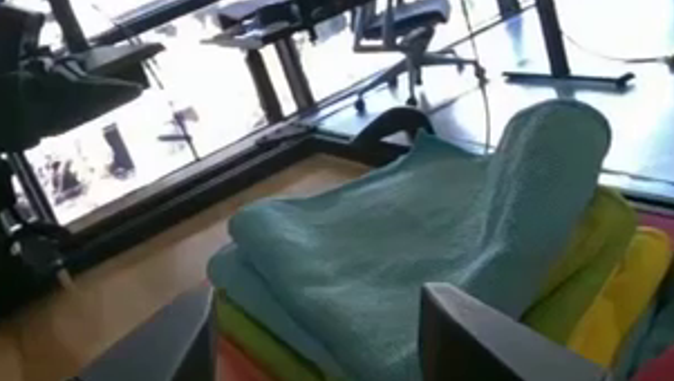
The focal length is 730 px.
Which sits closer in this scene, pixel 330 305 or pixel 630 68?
pixel 330 305

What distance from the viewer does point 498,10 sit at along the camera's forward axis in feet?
12.697

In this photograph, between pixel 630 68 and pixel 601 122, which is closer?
pixel 601 122

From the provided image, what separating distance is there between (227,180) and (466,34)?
3.201m

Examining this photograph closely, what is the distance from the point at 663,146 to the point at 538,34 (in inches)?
56.79

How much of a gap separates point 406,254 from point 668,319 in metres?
0.114

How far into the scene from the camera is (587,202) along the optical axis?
1.009 ft

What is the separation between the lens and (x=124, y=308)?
61.5 centimetres

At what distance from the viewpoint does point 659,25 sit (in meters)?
3.445

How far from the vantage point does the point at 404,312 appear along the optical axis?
0.305m

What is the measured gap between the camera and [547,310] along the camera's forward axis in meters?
0.318

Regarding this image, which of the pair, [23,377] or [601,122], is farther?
[23,377]

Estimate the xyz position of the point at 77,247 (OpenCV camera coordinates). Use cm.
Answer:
(-27.7, 6.1, 74.4)

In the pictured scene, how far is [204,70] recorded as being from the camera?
3193mm

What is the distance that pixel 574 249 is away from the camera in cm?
32.7

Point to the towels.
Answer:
(410,270)

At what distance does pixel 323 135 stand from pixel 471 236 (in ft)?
1.717

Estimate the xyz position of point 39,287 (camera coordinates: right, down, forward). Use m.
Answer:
(-0.300, 0.098, 0.699)
